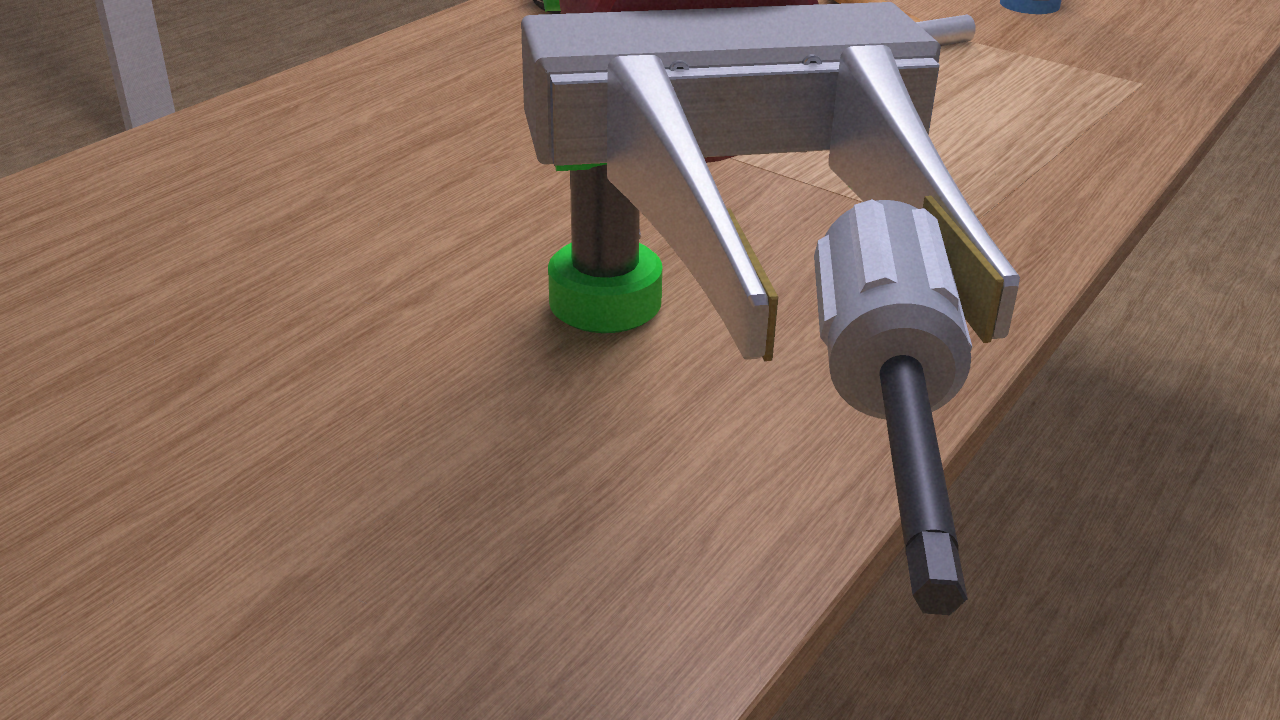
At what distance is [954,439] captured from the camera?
71.2 cm

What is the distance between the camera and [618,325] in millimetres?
794

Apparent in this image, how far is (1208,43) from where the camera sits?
4.160ft

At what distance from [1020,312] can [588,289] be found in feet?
0.96

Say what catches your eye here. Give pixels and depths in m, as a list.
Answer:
- screwdriver [898,359]: 0.208 m

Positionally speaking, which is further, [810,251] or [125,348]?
[810,251]

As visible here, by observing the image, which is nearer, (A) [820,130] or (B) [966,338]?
(B) [966,338]

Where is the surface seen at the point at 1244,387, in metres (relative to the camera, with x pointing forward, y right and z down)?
(2.276, 1.119, 0.051)

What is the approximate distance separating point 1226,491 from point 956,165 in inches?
50.81

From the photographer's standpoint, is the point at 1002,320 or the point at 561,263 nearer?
the point at 1002,320

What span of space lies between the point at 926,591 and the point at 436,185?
2.796 ft

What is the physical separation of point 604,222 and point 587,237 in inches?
0.66

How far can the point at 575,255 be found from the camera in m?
0.79

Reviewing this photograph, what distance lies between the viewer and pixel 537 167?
3.297 ft

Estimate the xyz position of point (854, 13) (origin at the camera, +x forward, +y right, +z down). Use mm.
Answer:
(333, 58, -94)

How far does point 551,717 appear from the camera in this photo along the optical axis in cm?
54.3

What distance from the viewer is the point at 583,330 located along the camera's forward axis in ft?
2.63

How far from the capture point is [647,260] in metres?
0.81
